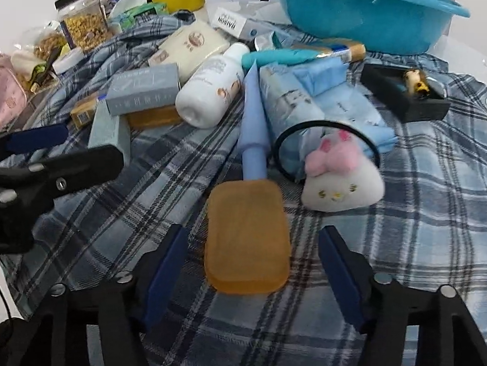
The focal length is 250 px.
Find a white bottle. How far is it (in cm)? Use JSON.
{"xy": [212, 86], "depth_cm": 16.6}
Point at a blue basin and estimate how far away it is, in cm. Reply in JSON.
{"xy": [363, 6], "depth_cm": 19.8}
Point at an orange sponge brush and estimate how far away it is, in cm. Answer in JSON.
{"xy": [248, 238], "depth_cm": 11.1}
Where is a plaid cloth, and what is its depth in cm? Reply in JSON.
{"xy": [450, 218], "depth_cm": 10.9}
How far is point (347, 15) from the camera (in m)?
0.22
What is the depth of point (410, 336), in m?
0.08
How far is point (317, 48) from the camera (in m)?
0.22
